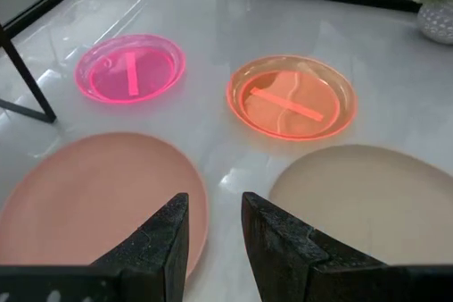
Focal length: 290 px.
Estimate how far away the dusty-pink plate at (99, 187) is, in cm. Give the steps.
Physical size: about 18.9 cm
Edges: (11, 195), (207, 206)
Size in the image = sqrt((207 - 11)^2 + (206 - 195)^2) = 196 px
Depth = focal length * physical size / size in the image = 290 * 18.9 / 196 = 28.0 cm
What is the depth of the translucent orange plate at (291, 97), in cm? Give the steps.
Physical size: about 15.9 cm
Edges: (226, 91), (356, 104)
Size in the image = sqrt((356 - 226)^2 + (104 - 91)^2) = 131 px
Depth = focal length * physical size / size in the image = 290 * 15.9 / 131 = 35.2 cm
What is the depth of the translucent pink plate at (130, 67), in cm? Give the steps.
Physical size: about 15.9 cm
Edges: (76, 69), (184, 69)
Size in the image = 184 - 76 = 108 px
Depth = focal length * physical size / size in the image = 290 * 15.9 / 108 = 42.7 cm
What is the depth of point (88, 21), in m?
0.517
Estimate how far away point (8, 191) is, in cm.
30.9
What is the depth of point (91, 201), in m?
0.292
